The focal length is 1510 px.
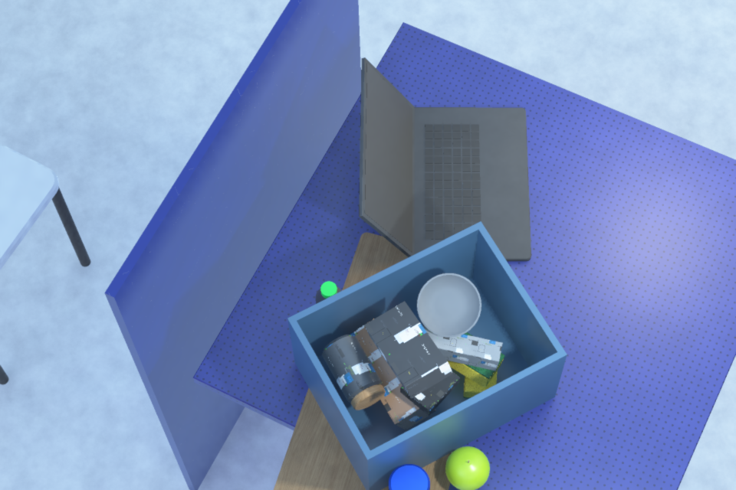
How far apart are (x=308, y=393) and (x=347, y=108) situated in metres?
0.912

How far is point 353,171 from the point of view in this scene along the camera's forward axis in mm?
3070

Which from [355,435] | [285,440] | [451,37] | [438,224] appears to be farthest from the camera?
[451,37]

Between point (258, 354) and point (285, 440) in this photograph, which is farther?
point (285, 440)

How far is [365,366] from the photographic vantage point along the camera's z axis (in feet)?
9.007

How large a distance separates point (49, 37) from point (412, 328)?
2044 millimetres

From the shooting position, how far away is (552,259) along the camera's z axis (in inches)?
117.25

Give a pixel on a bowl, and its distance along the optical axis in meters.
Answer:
(449,305), 2.779 meters

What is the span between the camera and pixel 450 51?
10.469 ft

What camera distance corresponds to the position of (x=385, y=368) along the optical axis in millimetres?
2793

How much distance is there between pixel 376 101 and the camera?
116.46 inches

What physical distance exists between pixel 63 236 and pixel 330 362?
150.5cm

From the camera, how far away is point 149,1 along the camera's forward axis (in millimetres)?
4372

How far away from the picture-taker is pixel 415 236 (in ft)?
9.808

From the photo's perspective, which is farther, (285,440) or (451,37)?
(451,37)

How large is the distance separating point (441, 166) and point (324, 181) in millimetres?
240

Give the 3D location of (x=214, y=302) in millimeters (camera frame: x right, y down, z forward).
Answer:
(-327, 123, 3208)

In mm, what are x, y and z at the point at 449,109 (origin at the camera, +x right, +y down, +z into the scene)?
(169, -281, 3115)

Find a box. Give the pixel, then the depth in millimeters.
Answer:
(408,349), 2668 millimeters
